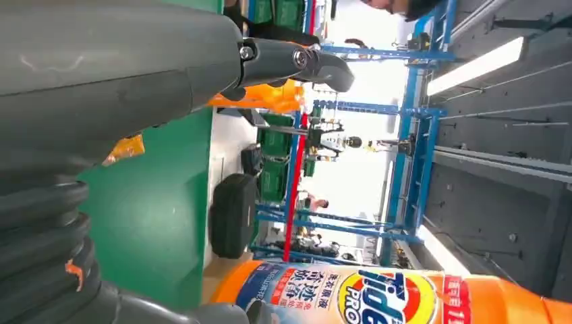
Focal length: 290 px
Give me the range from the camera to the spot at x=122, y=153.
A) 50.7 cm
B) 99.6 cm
A)
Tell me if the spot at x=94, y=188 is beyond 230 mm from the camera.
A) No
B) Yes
B)
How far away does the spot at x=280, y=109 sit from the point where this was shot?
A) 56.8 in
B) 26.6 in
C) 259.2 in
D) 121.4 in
B)
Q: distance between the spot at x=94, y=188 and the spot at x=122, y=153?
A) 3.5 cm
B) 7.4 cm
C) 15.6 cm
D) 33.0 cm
B)
